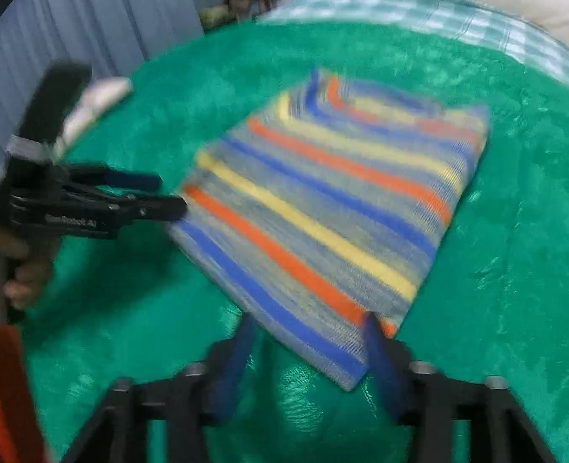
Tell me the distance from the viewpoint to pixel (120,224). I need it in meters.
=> Roughly 0.144 m.
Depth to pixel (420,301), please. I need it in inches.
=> Roughly 5.3 in.
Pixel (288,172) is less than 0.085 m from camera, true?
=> No.
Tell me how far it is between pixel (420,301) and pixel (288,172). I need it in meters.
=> Roughly 0.126 m.
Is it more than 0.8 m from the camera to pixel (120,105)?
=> No.
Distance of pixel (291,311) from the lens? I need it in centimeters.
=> Roughly 13.6 cm.
